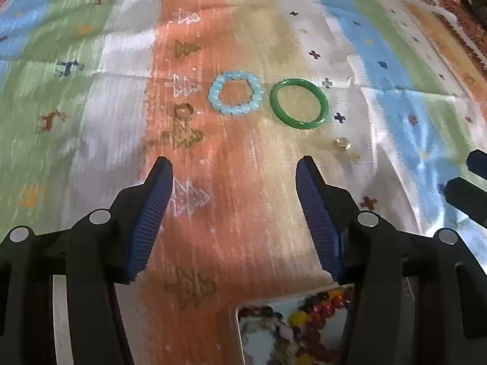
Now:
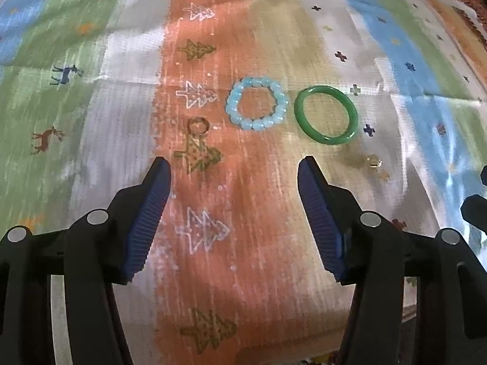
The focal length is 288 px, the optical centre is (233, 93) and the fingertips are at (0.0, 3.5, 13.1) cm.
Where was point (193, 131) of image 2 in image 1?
[179, 115]
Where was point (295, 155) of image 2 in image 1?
[269, 136]
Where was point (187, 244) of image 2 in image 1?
[172, 208]
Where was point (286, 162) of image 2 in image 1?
[261, 141]
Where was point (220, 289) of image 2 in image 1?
[201, 249]
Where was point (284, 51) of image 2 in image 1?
[262, 50]
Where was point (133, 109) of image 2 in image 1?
[127, 96]
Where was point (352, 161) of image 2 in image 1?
[323, 144]
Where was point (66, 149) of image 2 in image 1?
[68, 128]
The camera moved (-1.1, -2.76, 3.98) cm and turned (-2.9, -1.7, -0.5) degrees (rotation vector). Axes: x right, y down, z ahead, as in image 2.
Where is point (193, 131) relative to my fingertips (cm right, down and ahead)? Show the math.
In image 1: (179, 115)
Lens distortion: small
Corrected for the turn = (179, 115) rotated by (2.9, 1.7, 0.5) degrees = (188, 100)
Disparity in y = 100 - 131 = -31 px
Pixels from centre = 100 - 93 = 7 px
Depth = (focal length * move down - pixels from centre * move ahead) / disparity = (288 * (-2.76) - 7 * 3.98) / (-31) = (-794.88 - 27.86) / (-31) = -822.74 / (-31) = 26.5 cm
Right of the camera ~ -3.8 cm
Down from the camera ~ 3.6 cm
Offset = (right, down, depth) - fingertips = (-3.8, 3.6, 26.5) - (0.0, 3.5, 13.1) = (-3.8, 0.1, 13.4) cm
Between the fingers? no
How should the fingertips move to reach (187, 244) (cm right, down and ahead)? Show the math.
In image 1: (172, 208)
Lens distortion: too large to triangulate
Depth ~ 19.3 cm
Right of the camera ~ -3.5 cm
Down from the camera ~ 11.3 cm
Offset = (right, down, depth) - fingertips = (-3.5, 11.3, 19.3) - (0.0, 3.5, 13.1) = (-3.5, 7.8, 6.2) cm
Between the fingers? no
